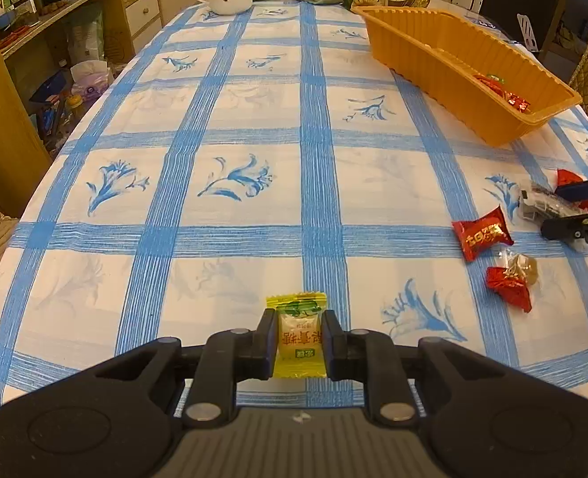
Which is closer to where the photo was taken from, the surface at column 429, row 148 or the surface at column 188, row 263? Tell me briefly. The surface at column 188, row 263 is nearer the lens.
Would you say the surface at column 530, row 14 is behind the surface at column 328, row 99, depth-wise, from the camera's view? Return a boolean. True
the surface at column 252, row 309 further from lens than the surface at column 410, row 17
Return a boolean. False
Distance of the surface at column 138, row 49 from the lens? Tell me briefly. Close to 102.4 centimeters.
